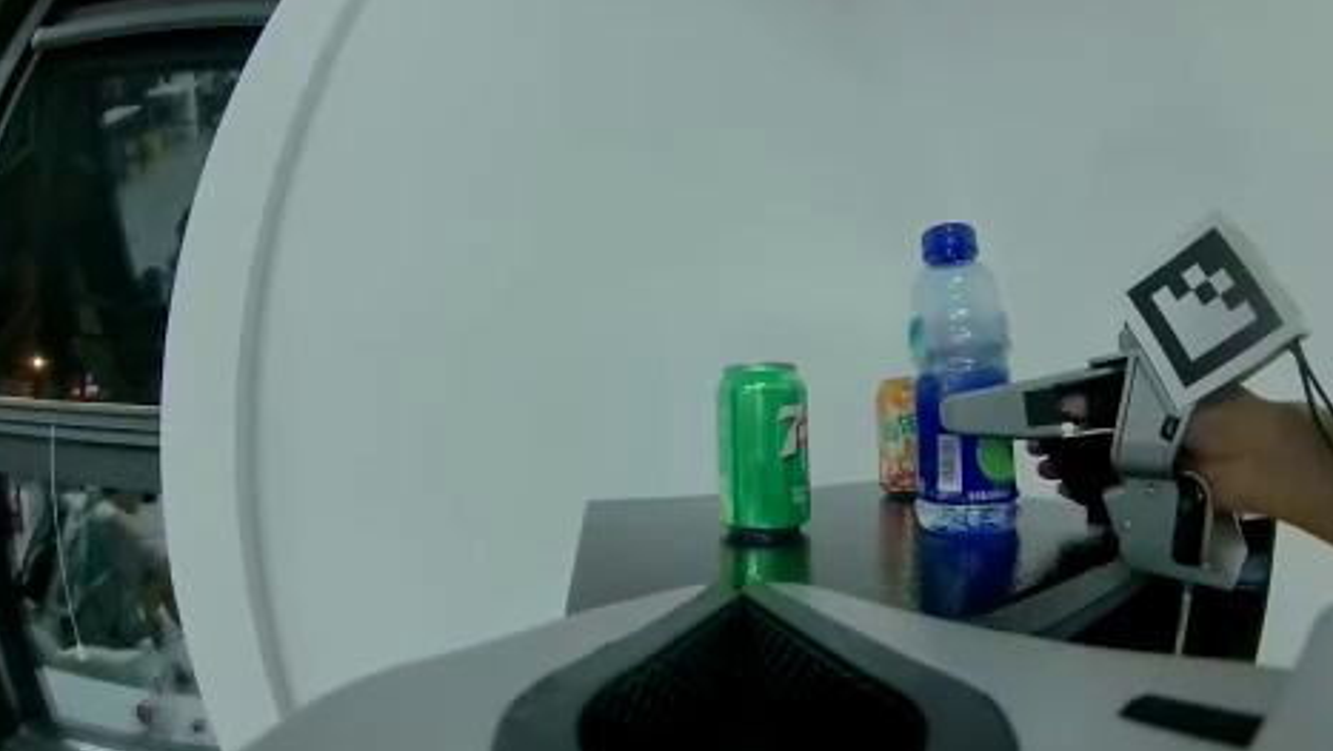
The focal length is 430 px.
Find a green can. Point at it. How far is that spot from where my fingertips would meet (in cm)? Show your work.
Where the fingertips would meet: pixel (755, 555), depth ≈ 11.0 cm
Green can: pixel (763, 452), depth ≈ 27.3 cm
Forward = object depth − fingertip depth = 27.3 − 11.0 = 16.3 cm
Right of the fingertips ≈ 1.6 cm
Down from the fingertips ≈ 0.8 cm
Total distance = √(forward² + right² + down²) = √(16.3² + 1.6² + 0.8²) = 16.4 cm
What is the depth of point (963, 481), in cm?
23.9
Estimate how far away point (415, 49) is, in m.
0.407
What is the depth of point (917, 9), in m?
0.743
